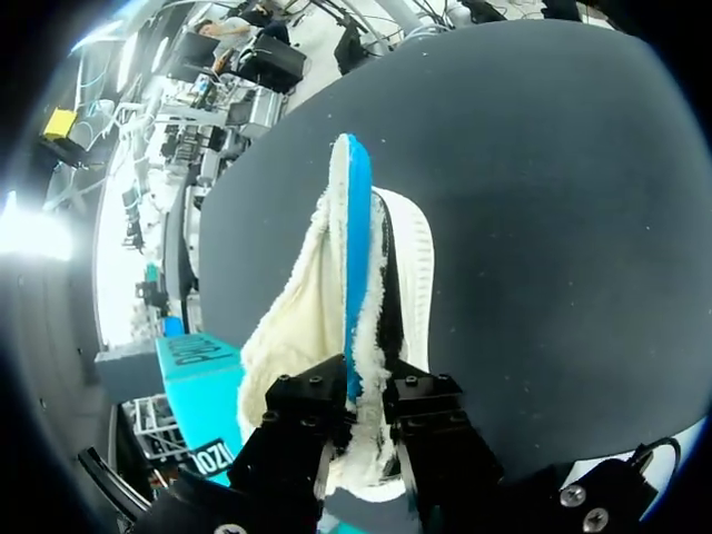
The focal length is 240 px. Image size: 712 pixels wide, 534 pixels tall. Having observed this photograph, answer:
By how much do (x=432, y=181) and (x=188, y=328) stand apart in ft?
4.555

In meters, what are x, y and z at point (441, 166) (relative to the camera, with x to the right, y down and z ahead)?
(0.055, -0.077, 0.148)

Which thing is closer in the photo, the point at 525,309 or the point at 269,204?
the point at 525,309

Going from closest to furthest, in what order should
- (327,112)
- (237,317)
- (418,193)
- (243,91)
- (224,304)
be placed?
(418,193) → (327,112) → (237,317) → (224,304) → (243,91)

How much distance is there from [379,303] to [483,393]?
10.4 centimetres

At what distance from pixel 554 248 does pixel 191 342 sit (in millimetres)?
601

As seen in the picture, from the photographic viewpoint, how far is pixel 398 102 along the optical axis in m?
0.165

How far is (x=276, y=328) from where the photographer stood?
126 millimetres

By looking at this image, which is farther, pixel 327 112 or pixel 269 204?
pixel 269 204

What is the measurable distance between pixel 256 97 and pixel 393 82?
6.611 ft

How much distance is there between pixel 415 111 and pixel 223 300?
1.476 ft

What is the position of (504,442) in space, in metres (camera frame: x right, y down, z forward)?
(0.104, 0.124, 0.117)

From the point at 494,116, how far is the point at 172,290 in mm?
1657

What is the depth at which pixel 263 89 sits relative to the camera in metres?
1.412

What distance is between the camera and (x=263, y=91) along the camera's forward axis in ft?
4.645

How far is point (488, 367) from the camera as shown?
131 millimetres

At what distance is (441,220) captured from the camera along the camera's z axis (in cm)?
15.1

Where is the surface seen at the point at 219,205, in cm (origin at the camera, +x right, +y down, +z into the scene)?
(-31.7, -15.2, 43.2)

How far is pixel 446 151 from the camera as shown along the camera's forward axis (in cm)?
14.5

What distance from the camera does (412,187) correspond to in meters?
0.163

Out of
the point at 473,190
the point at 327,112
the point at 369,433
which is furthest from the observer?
the point at 327,112

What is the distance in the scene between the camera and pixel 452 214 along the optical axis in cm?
14.6

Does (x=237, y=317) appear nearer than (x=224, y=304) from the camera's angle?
Yes
